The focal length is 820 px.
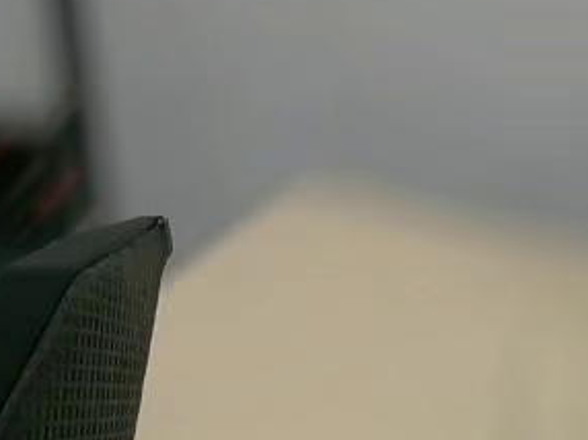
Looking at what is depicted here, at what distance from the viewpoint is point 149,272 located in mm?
97

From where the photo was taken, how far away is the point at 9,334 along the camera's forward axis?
0.070 meters

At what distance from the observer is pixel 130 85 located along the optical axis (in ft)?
2.809

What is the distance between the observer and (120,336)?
0.087m

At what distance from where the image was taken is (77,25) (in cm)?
80.0

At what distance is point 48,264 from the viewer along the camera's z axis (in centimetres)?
7.9

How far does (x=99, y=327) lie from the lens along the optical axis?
8.1 centimetres

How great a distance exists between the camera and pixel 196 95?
32.81 inches

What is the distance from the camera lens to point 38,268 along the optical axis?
78 mm
